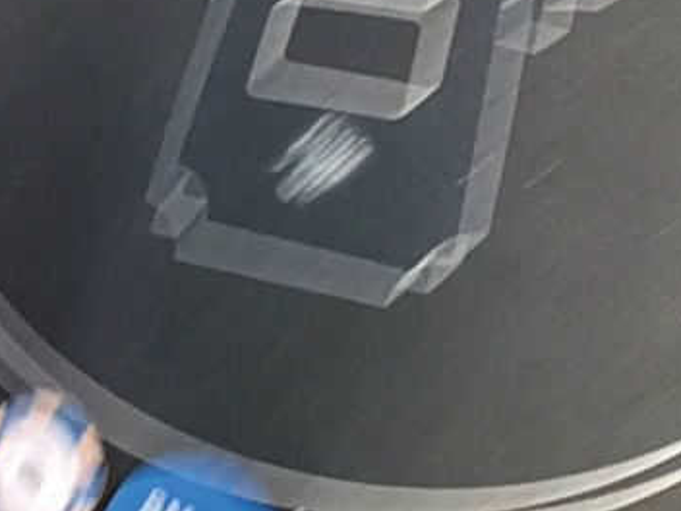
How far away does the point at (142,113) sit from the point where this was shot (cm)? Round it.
18

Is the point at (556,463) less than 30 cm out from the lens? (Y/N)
Y

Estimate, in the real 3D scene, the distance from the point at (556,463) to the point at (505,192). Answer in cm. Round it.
7

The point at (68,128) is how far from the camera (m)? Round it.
0.19

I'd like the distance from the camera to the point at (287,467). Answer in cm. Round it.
16

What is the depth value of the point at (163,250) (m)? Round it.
0.17

